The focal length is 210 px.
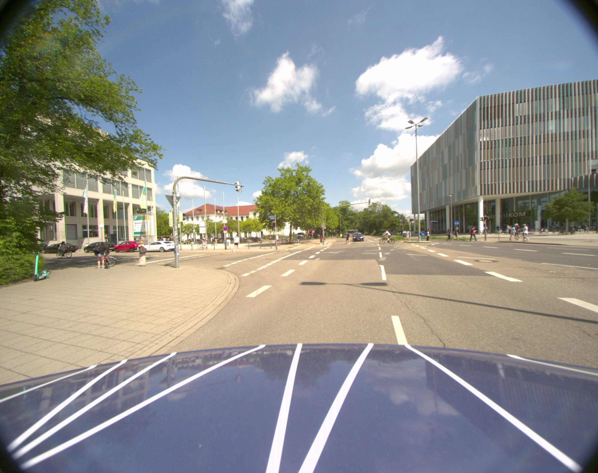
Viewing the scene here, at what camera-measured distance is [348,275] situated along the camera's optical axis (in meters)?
8.36

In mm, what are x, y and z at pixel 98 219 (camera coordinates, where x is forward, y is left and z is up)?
(37996, 36431, 3566)

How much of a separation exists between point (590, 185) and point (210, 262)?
2495 inches

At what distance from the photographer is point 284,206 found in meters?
29.0

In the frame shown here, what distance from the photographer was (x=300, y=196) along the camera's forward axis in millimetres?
33454

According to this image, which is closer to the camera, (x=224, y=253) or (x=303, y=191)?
(x=224, y=253)

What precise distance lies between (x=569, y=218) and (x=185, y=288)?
43.8 m

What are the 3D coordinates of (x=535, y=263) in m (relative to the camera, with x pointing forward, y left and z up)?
(9.08, -10.19, -1.07)

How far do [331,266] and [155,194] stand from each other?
5334cm

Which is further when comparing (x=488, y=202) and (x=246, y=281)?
(x=488, y=202)

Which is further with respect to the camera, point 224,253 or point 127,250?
point 127,250

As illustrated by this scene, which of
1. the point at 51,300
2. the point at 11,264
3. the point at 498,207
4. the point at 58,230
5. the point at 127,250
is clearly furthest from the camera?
the point at 498,207

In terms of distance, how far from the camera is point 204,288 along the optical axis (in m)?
7.22

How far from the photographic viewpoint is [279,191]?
3135 cm

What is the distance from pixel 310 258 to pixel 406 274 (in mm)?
7288

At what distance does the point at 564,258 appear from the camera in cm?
1052

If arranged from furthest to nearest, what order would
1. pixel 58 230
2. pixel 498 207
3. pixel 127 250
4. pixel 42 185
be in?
pixel 498 207, pixel 58 230, pixel 127 250, pixel 42 185

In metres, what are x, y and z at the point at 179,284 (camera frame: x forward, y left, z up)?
(7.89, 4.53, -1.70)

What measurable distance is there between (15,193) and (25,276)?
25.8 feet

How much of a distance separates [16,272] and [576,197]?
5026 cm

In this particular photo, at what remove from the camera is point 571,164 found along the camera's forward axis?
39.6 metres

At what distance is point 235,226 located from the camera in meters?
49.0

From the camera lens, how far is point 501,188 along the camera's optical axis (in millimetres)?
42134
